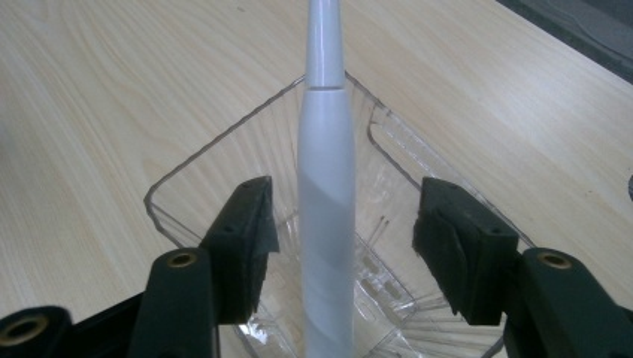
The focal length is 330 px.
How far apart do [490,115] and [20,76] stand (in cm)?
39.7

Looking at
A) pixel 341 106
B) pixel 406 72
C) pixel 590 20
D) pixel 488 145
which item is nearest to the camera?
pixel 341 106

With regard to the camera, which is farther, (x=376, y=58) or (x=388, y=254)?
(x=376, y=58)

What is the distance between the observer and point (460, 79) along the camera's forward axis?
27.5cm

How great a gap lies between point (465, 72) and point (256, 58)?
0.182 m

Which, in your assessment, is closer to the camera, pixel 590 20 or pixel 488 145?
pixel 488 145

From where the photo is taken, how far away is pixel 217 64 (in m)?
0.283

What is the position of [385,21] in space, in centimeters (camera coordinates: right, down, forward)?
(6.6, -14.9, 30.6)

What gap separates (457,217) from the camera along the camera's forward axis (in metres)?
0.080

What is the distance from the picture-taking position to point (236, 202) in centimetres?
8.4

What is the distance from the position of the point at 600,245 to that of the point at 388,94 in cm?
18.1

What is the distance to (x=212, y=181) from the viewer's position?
13.3 centimetres

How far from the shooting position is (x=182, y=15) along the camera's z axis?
31.0 cm

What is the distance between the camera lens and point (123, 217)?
0.224 meters

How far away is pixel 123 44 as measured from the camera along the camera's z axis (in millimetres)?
295

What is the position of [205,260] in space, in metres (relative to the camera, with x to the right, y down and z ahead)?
(-0.022, 0.017, 0.065)

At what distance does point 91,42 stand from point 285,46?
17.9 centimetres

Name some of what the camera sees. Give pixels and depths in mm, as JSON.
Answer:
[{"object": "tub", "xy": [187, 167], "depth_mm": 118}, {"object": "toothbrush", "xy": [326, 208], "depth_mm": 118}]
